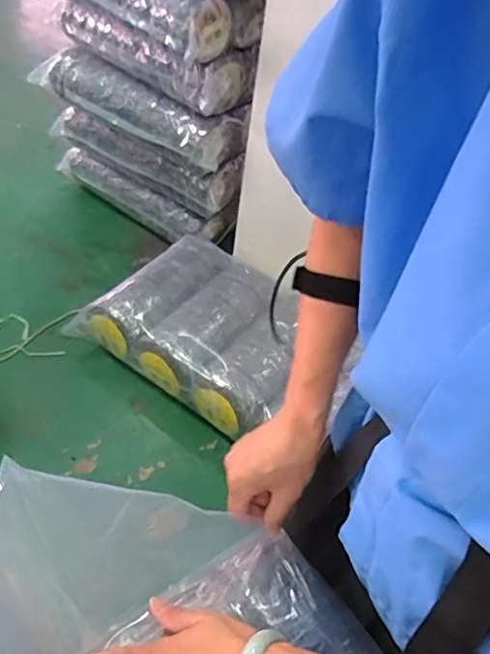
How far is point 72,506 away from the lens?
386 mm

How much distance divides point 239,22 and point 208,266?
0.653m

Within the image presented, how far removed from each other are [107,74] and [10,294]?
77.4 cm

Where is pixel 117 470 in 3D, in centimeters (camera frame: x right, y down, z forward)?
(-33.2, 37.4, 140.4)

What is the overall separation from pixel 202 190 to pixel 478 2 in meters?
1.627

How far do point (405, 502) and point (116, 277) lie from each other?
5.662 feet

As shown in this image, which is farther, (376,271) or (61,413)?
(61,413)

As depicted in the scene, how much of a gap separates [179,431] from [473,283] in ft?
4.488

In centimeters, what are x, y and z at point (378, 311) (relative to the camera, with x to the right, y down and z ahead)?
(8.4, -0.8, 37.0)

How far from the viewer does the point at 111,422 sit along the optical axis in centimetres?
152.9

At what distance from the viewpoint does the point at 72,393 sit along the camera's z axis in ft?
5.167

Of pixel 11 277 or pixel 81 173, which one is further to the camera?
pixel 81 173

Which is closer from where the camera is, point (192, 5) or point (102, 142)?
point (192, 5)

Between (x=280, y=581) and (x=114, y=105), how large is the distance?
1.693m

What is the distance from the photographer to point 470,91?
27.0cm

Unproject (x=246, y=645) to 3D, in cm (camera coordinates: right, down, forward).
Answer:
(0.1, 23.5, 39.7)

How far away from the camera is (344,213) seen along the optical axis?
39.7 centimetres

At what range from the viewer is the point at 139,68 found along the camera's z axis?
1.793m

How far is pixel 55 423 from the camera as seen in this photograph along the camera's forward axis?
149.2 cm

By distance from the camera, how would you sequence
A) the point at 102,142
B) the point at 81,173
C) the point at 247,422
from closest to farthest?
the point at 247,422 < the point at 102,142 < the point at 81,173

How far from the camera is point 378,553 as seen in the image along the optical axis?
0.397 metres

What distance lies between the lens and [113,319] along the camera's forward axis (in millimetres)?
1527

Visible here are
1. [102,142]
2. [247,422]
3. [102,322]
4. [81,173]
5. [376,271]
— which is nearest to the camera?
[376,271]
